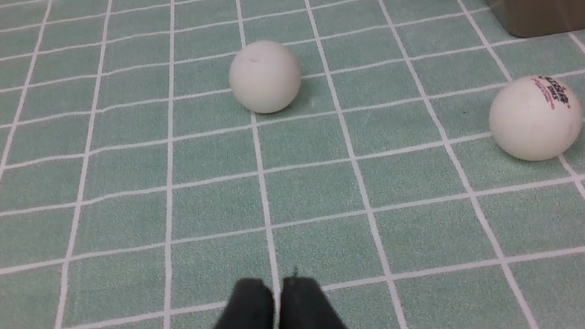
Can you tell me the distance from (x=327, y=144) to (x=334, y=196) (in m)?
0.04

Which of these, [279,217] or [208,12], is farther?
[208,12]

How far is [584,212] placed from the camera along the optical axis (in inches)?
12.10

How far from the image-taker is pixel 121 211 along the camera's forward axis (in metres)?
0.34

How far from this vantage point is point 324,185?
0.33 metres

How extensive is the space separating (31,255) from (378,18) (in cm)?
26.3

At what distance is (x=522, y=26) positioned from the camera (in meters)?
0.40

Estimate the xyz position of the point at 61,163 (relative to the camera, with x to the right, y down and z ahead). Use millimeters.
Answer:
(-129, -1, 370)

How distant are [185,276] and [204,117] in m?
0.12

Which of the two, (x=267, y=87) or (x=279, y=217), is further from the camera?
(x=267, y=87)

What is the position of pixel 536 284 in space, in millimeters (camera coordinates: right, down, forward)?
(99, 49, 280)

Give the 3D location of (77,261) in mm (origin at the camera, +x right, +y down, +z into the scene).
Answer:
(-102, 46, 314)

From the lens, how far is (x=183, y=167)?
355mm

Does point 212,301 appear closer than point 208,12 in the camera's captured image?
Yes

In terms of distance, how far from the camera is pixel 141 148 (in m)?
0.37

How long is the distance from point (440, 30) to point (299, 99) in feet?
0.35

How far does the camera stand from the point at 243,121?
0.38 meters

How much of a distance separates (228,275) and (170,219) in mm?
48

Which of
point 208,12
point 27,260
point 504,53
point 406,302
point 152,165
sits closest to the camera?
point 406,302

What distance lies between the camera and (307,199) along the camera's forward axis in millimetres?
327

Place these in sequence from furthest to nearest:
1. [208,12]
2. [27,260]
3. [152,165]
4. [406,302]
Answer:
[208,12] > [152,165] > [27,260] > [406,302]

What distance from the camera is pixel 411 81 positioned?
390mm

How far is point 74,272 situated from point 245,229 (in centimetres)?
8.2
